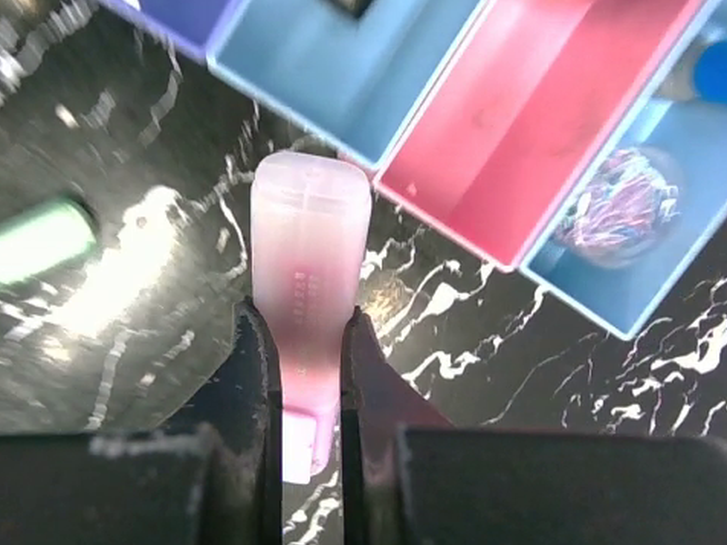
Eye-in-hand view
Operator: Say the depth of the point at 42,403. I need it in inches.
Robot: 11.8 in
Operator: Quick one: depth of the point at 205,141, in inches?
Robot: 10.9 in
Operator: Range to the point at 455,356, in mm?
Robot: 350 mm
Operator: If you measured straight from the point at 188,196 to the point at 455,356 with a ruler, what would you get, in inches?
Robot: 6.9 in
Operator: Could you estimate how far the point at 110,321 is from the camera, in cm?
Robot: 29.4 cm
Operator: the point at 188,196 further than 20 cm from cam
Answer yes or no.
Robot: yes
